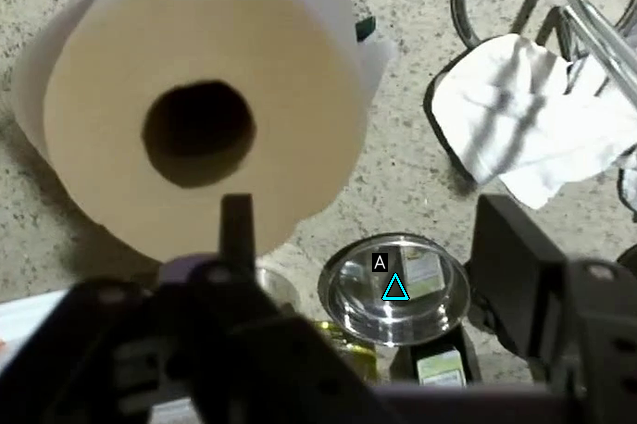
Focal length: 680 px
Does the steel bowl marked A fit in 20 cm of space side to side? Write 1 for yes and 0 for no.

1

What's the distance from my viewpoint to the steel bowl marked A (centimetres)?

approximately 64.3 cm

